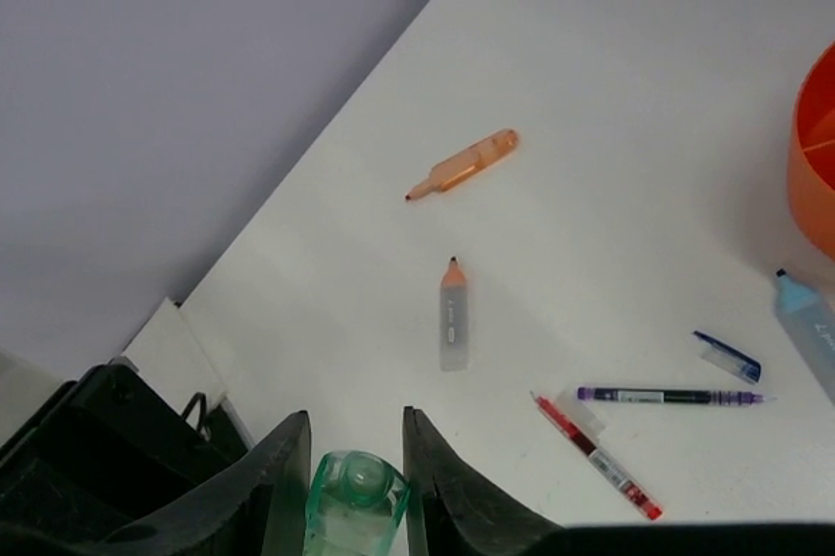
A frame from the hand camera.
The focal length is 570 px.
Left or right: where is the round orange cup seen at (811, 166) relative to the jaws?
1: left
2: right
Answer:
2
After a 40 centimetres push forward along its pointing axis, is the end effector still shy of the light-blue marker seen at (804, 313)?
1: No
2: Yes
Answer:
1
what's the forward distance to the round orange cup seen at (811, 166) from the fingertips along the approach axis
1: 20 centimetres
2: 43 centimetres
3: 29 centimetres
4: 64 centimetres
Answer:
1
Need the left-right offset of the orange-capped highlighter seen at (478, 157) wrt the fingertips.
1: left: 10 centimetres
2: right: 10 centimetres
Answer:
2
How far would the fingers have to move in a straight line to touch the green-capped highlighter seen at (360, 496)? A rough figure will do.
Answer:
2 centimetres
Would the orange-capped highlighter seen at (478, 157) remain out ahead of the end effector after it moves 20 centimetres forward?
1: Yes
2: No
Answer:
1
What left-right shift would put the TCP in line with the light-blue marker seen at (804, 313)?
1: right: 28 centimetres
2: left: 28 centimetres
Answer:
1
